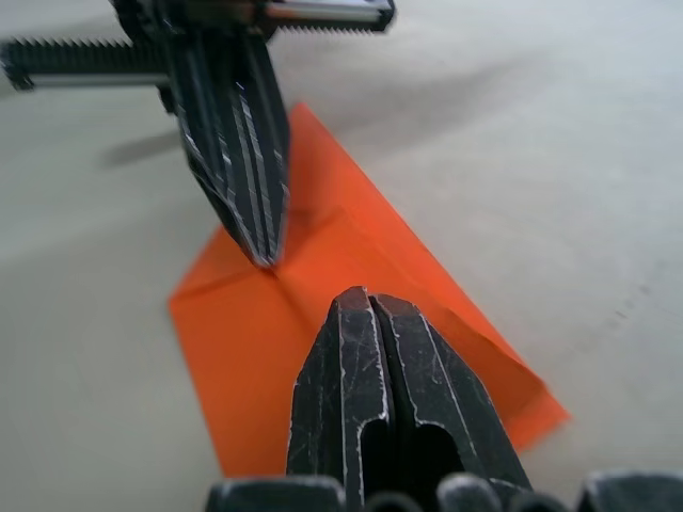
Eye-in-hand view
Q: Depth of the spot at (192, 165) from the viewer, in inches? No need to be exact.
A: 5 inches
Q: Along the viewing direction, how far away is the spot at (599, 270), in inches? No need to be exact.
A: 5 inches
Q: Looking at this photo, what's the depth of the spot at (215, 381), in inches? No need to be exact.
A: 4 inches
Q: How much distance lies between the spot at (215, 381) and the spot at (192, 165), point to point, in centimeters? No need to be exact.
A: 6 centimeters
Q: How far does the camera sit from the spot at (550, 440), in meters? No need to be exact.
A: 0.09 meters
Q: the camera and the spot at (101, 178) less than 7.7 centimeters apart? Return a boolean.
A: false
